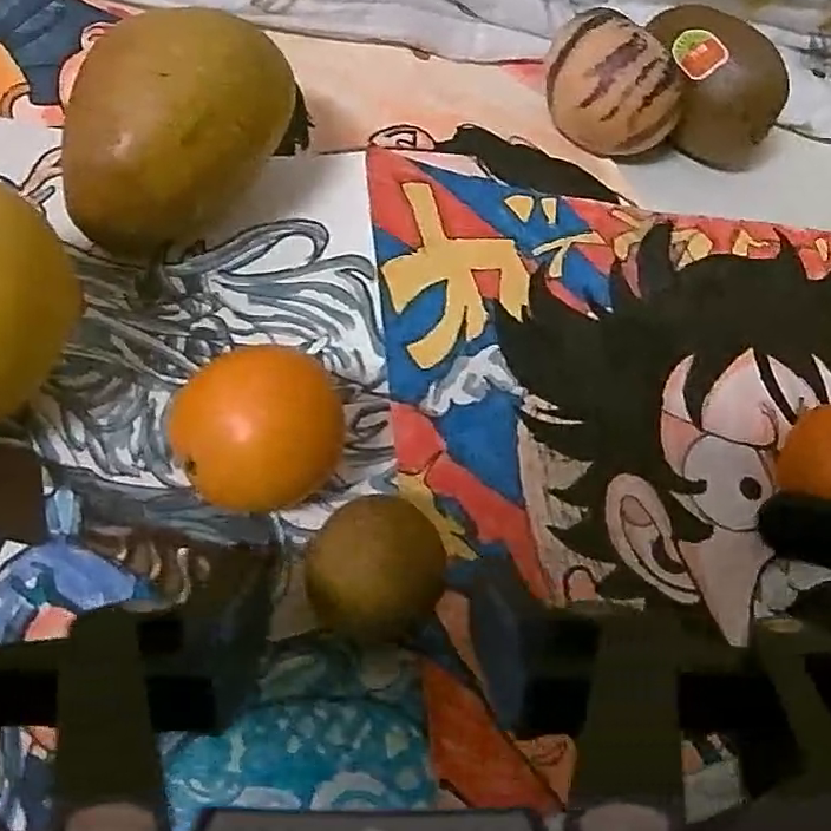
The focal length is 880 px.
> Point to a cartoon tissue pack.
I can't tell, because I don't see any cartoon tissue pack.
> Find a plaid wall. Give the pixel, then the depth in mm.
I can't spot any plaid wall.
> Give the pixel coordinates of a small brown fruit.
[374, 571]
> Give a pixel on the brownish mango-shaped fruit, and its distance along the optical axis in mm.
[176, 126], 194 millimetres
